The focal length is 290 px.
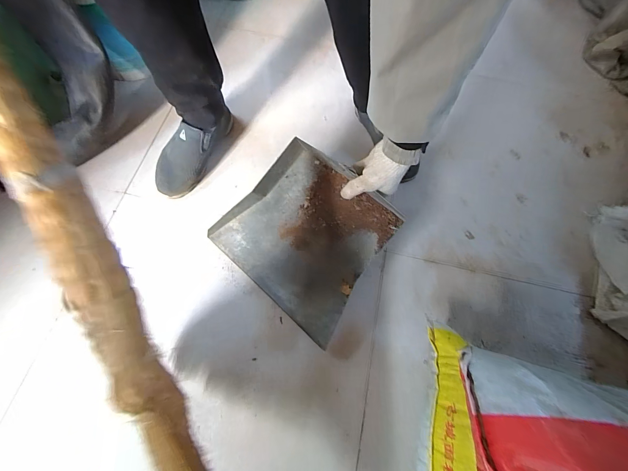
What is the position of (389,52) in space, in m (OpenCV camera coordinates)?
(0.075, -0.180, 0.290)

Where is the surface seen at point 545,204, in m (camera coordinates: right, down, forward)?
(0.568, -0.076, 0.721)

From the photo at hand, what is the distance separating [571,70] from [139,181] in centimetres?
134.2

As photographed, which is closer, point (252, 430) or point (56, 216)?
point (56, 216)

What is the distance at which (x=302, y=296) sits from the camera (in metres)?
0.566

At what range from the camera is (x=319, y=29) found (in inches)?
35.80

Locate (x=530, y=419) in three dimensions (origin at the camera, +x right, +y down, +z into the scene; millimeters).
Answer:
(195, 166, 265)

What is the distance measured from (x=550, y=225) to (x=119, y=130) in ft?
3.568

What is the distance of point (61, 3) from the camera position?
0.578m

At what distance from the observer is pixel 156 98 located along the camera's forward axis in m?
0.796

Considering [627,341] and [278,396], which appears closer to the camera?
[278,396]

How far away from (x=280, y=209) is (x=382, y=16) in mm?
394

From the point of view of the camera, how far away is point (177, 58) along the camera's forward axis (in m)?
0.476

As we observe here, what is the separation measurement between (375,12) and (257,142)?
501 millimetres

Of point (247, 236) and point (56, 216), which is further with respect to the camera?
point (247, 236)

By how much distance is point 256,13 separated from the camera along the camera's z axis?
94.6 cm

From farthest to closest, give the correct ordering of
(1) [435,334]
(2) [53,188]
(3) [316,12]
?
(3) [316,12] > (1) [435,334] > (2) [53,188]

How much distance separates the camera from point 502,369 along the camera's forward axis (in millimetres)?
299

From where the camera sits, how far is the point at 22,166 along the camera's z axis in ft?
0.785

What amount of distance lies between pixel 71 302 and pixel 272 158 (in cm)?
56.6

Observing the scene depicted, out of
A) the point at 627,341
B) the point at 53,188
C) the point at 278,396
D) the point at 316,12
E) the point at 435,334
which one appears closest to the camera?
the point at 53,188

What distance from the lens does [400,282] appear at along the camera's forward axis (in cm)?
62.3
